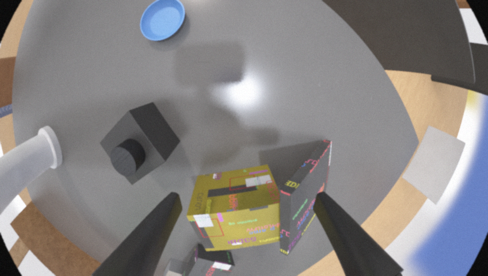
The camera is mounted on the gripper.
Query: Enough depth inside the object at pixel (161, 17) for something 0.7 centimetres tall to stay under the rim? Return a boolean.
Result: True
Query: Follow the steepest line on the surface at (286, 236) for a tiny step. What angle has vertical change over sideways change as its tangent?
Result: 47 deg.
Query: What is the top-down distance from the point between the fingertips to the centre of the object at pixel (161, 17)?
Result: 17.2 centimetres.
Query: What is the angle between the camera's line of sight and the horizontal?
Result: 70 deg.
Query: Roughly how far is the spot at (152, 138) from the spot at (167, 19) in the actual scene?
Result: 13.6 centimetres.
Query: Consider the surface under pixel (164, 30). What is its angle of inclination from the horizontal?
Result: 0 deg.
